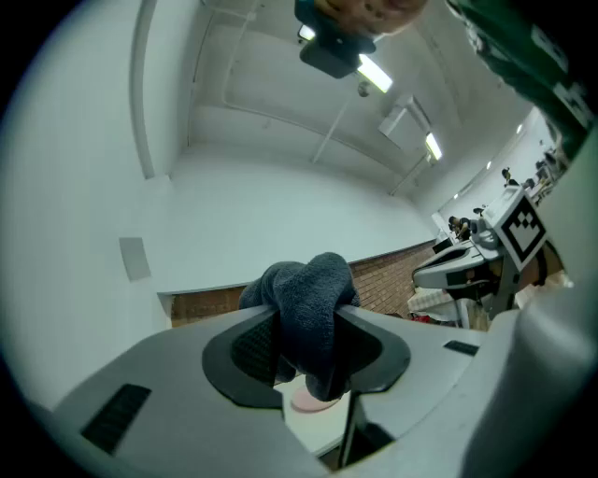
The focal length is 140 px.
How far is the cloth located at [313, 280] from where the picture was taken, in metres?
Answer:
0.094 m
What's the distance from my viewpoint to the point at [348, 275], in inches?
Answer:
4.0 in
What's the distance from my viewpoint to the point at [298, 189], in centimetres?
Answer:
147.0 cm
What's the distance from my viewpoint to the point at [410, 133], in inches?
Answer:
56.9 in
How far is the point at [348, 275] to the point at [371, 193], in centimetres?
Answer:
256.4 cm
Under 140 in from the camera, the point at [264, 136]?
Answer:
yes
